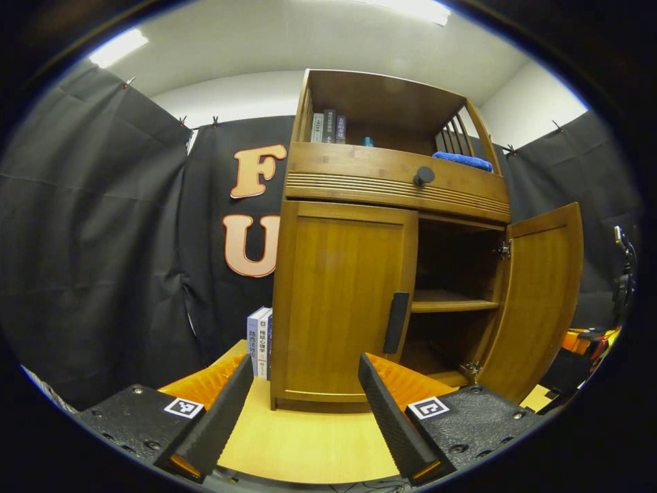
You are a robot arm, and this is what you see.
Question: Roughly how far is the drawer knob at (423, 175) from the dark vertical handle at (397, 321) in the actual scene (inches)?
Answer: 13.1

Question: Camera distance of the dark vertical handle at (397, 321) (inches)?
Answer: 15.2

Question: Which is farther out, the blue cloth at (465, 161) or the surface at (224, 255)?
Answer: surface at (224, 255)

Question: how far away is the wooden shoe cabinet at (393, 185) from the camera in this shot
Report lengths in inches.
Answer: 17.4

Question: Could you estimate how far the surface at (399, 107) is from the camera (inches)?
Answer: 27.1

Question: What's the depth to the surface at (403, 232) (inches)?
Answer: 17.2

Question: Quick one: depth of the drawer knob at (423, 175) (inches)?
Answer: 15.8

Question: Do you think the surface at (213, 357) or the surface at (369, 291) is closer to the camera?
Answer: surface at (369, 291)

